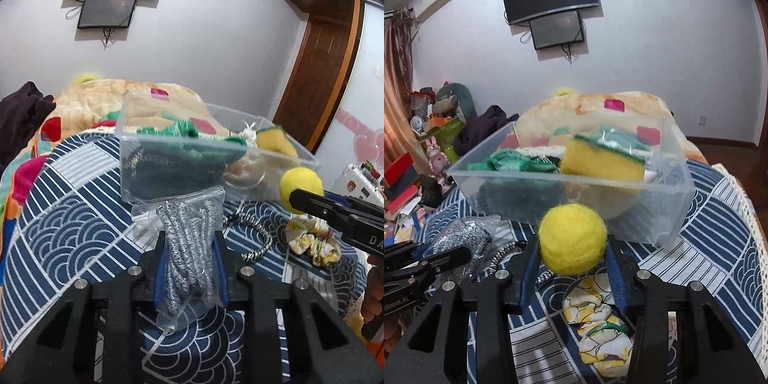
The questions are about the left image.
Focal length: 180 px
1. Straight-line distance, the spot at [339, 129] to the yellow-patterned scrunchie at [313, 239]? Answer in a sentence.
The distance is about 50.5 inches.
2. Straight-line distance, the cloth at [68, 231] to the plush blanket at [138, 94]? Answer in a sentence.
The distance is about 8.3 inches.
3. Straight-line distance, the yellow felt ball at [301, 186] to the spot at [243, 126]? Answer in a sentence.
The distance is about 8.1 inches.
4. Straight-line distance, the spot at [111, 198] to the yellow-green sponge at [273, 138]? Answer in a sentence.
The distance is about 7.3 inches.
